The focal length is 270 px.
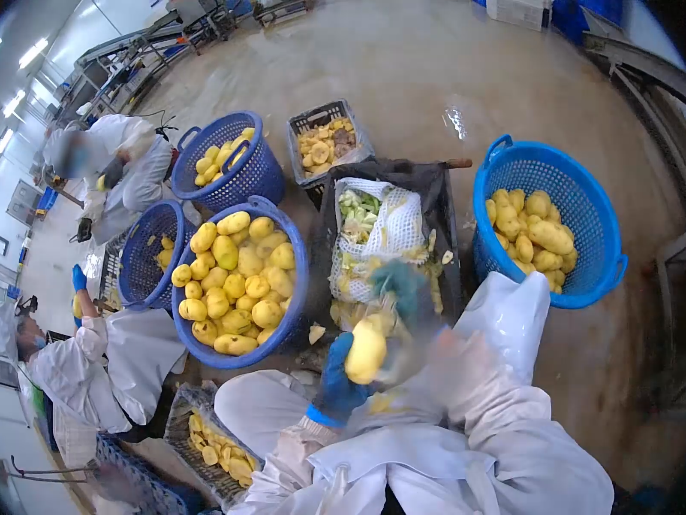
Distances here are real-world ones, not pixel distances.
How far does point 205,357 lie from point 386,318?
482 millimetres

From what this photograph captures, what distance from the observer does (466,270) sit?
0.814 m

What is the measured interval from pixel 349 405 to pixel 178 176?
107.7 centimetres

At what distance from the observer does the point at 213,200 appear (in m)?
0.877

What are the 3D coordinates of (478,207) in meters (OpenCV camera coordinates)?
(0.309, -0.114, 0.536)

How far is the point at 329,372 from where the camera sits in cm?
36.3

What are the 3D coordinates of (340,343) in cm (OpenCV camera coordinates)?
(-0.3, 12.8, 37.7)

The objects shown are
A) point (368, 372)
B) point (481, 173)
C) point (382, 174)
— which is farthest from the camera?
point (382, 174)

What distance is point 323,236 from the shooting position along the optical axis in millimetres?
729

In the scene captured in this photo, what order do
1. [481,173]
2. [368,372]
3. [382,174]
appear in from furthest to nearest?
[382,174], [481,173], [368,372]

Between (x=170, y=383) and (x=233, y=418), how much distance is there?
860mm

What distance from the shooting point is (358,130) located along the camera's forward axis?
886mm

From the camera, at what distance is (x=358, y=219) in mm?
735

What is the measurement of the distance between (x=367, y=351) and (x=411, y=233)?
392 millimetres

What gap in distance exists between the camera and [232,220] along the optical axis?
0.676m

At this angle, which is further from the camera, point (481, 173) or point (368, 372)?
point (481, 173)

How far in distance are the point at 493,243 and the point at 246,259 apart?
2.107ft

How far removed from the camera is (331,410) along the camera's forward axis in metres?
0.350

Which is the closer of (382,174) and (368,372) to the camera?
(368,372)

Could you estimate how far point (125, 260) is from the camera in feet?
2.753

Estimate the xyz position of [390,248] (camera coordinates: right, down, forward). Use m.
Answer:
(0.128, -0.023, 0.699)

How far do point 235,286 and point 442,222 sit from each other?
0.567 meters
